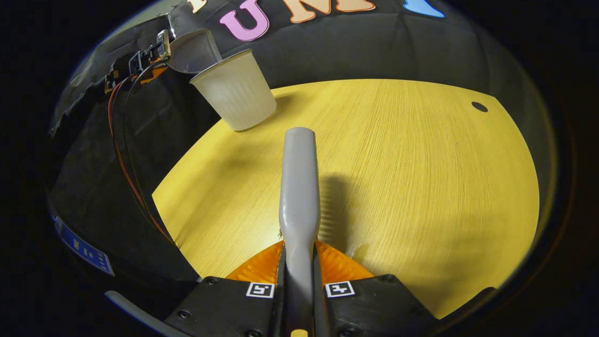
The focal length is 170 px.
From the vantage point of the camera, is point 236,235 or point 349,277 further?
point 236,235

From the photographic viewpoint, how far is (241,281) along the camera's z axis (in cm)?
6.1

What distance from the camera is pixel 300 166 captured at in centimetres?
12.9

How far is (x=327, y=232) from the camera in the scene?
0.17m

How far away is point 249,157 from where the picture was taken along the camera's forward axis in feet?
1.04

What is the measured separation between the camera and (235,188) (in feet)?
0.90

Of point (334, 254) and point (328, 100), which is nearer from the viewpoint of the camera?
point (334, 254)

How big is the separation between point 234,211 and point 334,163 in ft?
0.56

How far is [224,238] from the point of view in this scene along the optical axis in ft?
0.69

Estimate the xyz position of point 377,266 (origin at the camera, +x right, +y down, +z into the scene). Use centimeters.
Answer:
(7.6, 10.7, 12.7)

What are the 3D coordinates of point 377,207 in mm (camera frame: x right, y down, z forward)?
(87, 49, 172)

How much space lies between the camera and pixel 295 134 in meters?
0.15

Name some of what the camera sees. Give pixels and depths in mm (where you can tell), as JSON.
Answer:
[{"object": "yellow wooden table", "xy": [410, 177]}, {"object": "grey broom handle", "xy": [298, 183], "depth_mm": 121}, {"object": "bin", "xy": [237, 95]}]

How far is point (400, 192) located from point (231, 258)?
23.2 cm

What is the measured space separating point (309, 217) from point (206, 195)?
0.864 feet

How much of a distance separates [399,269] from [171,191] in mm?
507

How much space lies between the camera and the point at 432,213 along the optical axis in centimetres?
13.8

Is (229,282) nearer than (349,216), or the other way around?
(229,282)
